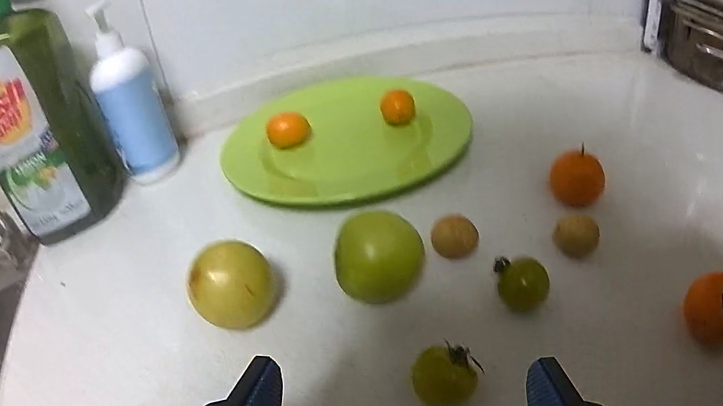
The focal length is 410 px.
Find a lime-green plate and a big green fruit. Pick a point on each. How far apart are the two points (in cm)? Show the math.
Lime-green plate: pixel (354, 158), depth ≈ 33.4 cm
Big green fruit: pixel (376, 249), depth ≈ 20.3 cm
Offset in the image plane ≈ 8.2 cm
Depth offset = 33.4 - 20.3 = 13.1 cm
Total distance = sqrt(offset in the image plane^2 + depth offset^2) = sqrt(8.2^2 + 13.1^2) = 15.5 cm
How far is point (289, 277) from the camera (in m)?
0.251
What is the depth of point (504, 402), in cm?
18.3
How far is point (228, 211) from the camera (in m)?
0.306
